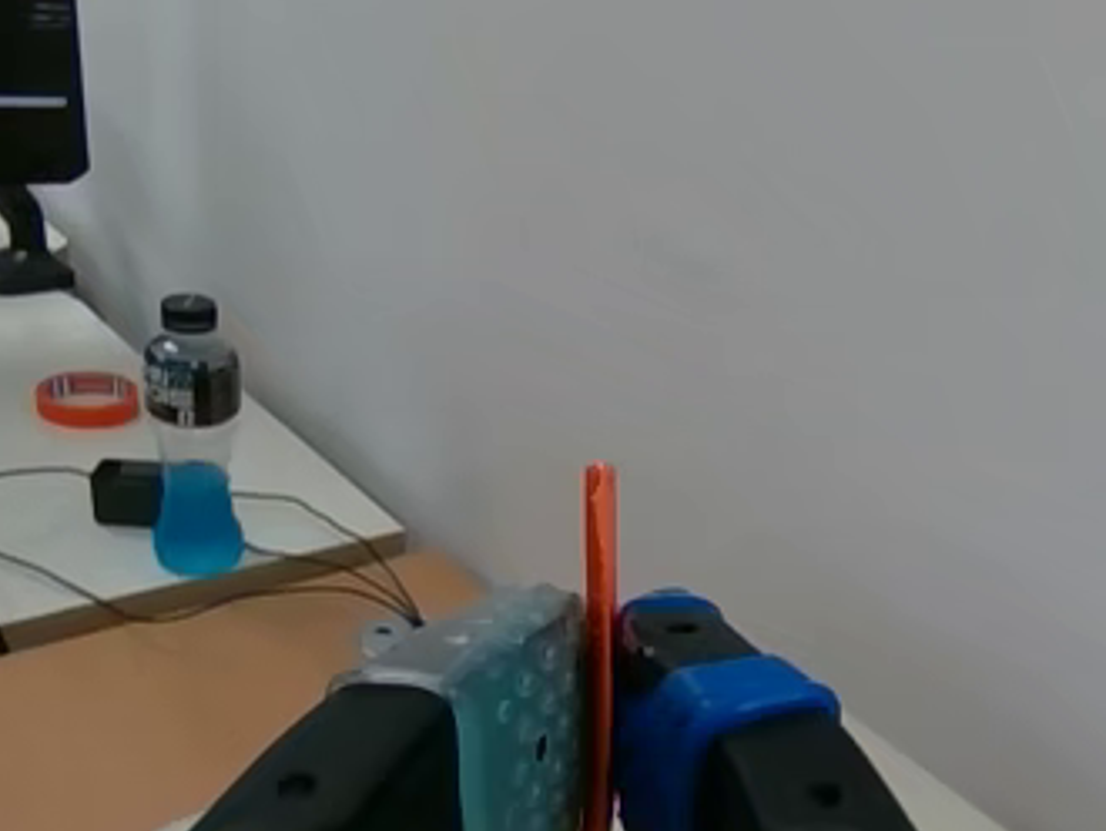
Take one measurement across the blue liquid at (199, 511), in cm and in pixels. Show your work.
True span ≈ 8.9 cm
Edge pixels: (199, 464), (199, 574)
Apparent span = 574 - 464 = 110 px
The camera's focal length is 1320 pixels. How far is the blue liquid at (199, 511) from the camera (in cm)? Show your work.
Distance = focal length · true span / apparent span = 1320 · 8.9 / 110 = 106.8 cm
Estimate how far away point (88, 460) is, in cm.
117.4
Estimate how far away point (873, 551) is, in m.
0.802
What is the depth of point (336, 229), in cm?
115.4
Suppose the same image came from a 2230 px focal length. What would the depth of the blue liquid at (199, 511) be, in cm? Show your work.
Distance = focal length · true span / apparent span = 2230 · 8.9 / 110 = 180.4 cm
